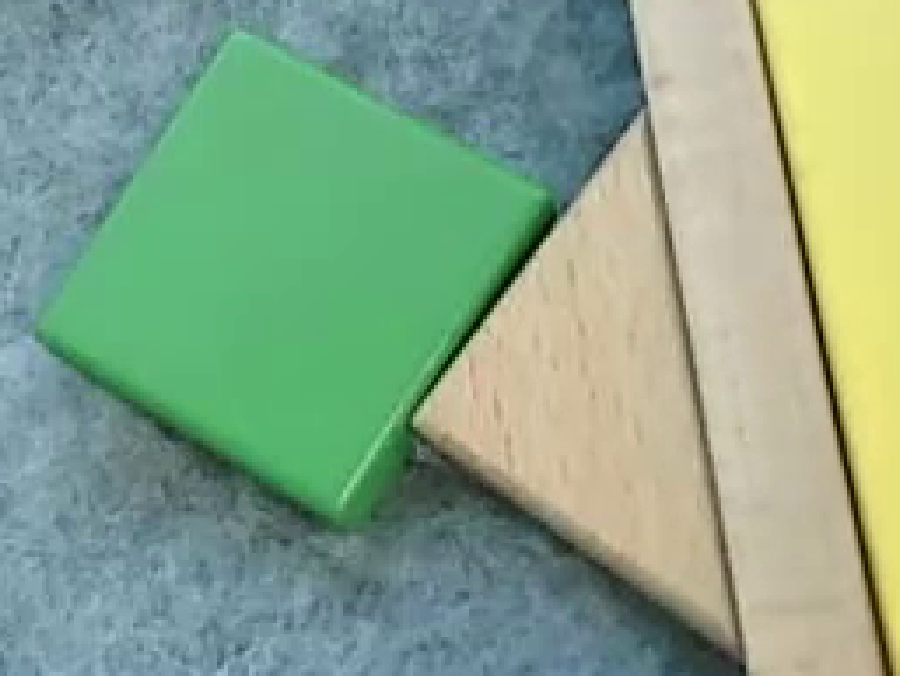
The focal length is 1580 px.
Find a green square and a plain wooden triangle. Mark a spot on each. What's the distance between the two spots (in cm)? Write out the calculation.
Green square: pixel (302, 253), depth ≈ 14.0 cm
Plain wooden triangle: pixel (565, 401), depth ≈ 13.4 cm
Gap across the image ≈ 2.6 cm
Depth gap = 14.0 - 13.4 = 0.6 cm
Straight-line distance = √(gap across the image² + depth gap²) = √(2.6² + 0.6²) = 2.7 cm
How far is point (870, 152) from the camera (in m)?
0.129
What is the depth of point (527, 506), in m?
0.134
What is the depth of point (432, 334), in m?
0.137
